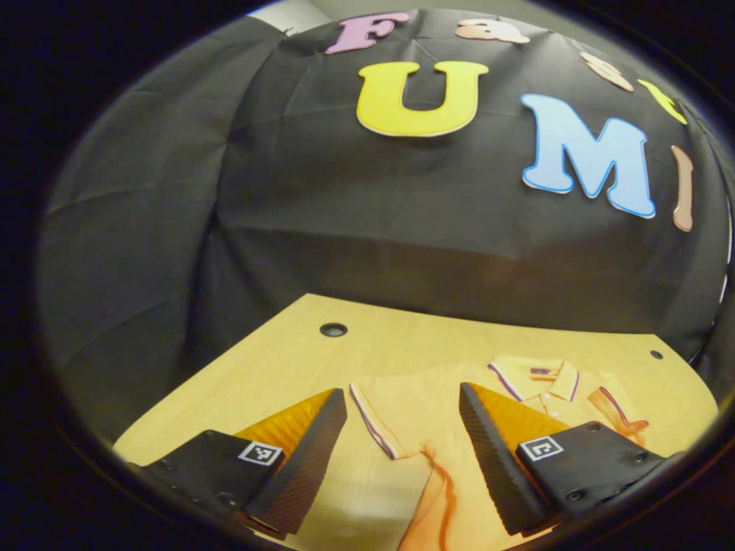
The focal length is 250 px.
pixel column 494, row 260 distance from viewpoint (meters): 0.499
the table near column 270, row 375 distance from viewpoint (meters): 0.334
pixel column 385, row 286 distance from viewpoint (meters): 0.595
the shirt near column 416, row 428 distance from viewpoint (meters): 0.246
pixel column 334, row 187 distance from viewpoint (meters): 0.582
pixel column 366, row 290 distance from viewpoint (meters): 0.615
